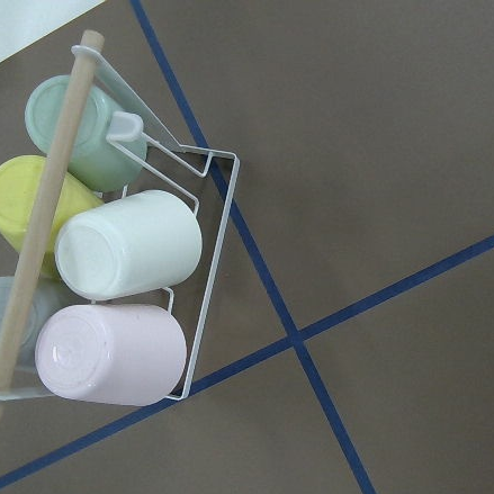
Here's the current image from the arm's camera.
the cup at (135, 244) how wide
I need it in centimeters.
6.2 cm.

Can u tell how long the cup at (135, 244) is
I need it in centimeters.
10.1 cm.

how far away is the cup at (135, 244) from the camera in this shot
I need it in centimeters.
33.4 cm.

